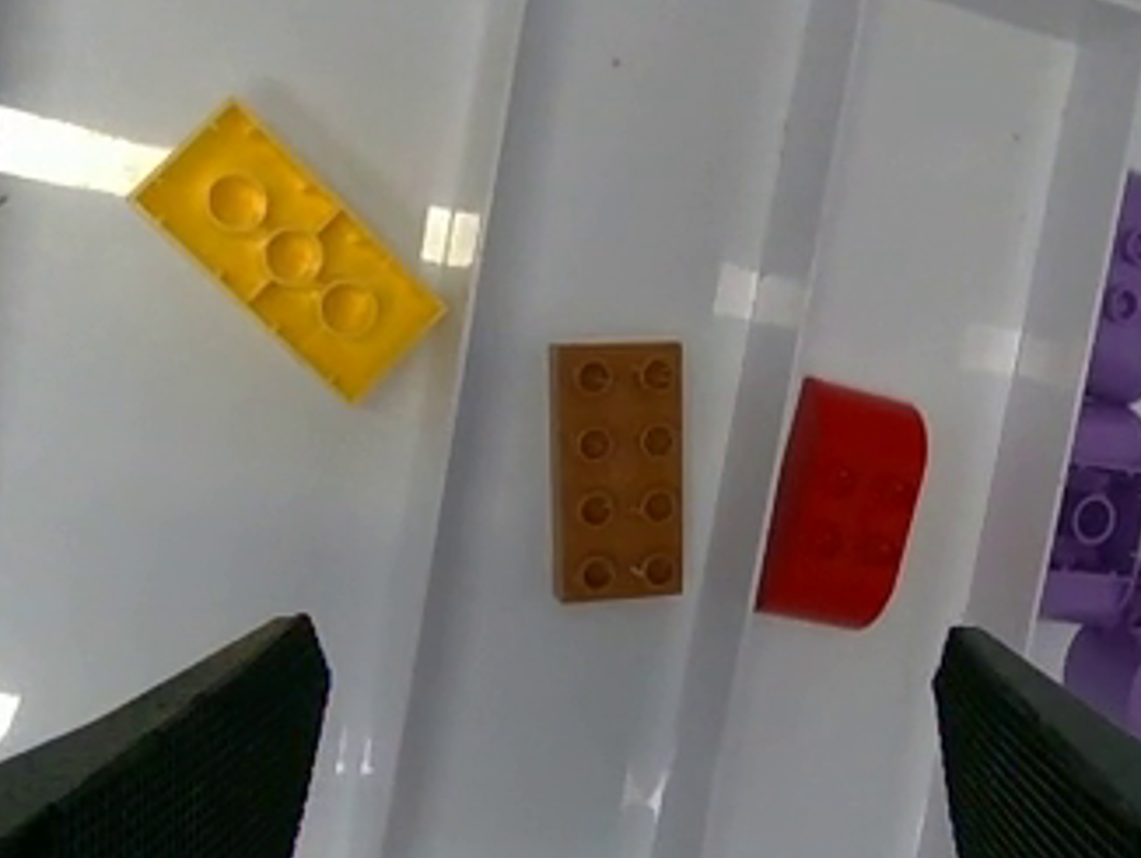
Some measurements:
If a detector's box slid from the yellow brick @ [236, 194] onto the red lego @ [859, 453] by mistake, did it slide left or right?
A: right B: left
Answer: A: right
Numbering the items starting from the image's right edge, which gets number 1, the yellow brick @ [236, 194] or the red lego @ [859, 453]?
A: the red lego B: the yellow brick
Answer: A: the red lego
